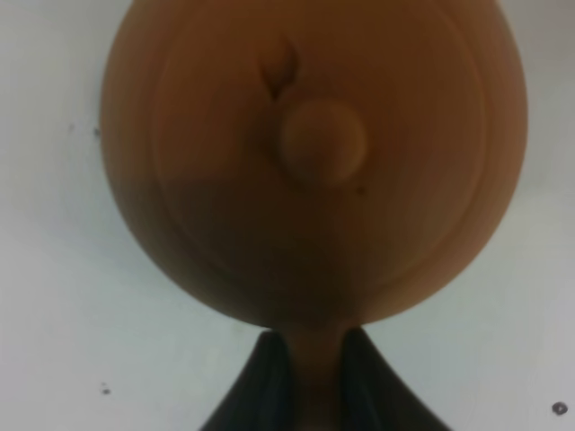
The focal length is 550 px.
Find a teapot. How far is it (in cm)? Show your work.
Pixel: (305, 162)
Edge pixels: (121, 214), (503, 214)
Size in pixels = 503 - 121 = 382 px
True size ≈ 11.3 cm
Distance from the camera = focal length * true size / size in pixels = 550 * 11.3 / 382 = 16.3 cm
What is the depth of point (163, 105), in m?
0.15
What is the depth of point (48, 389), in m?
0.18
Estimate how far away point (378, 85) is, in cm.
14.6
